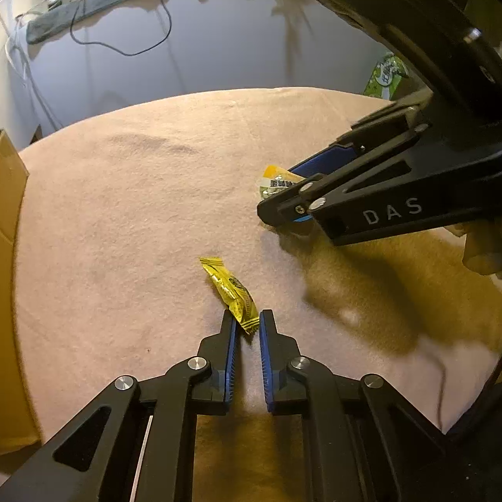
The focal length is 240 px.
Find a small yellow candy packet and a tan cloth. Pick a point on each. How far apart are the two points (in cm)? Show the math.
Small yellow candy packet: pixel (232, 291), depth ≈ 12.0 cm
Tan cloth: pixel (133, 193), depth ≈ 15.6 cm
Gap in the image plane ≈ 9.9 cm
Depth gap = 15.6 - 12.0 = 3.6 cm
Straight-line distance = √(gap in the image plane² + depth gap²) = √(9.9² + 3.6²) = 10.5 cm
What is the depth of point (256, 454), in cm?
9.3
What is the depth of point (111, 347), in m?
0.110
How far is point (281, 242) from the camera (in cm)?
15.1
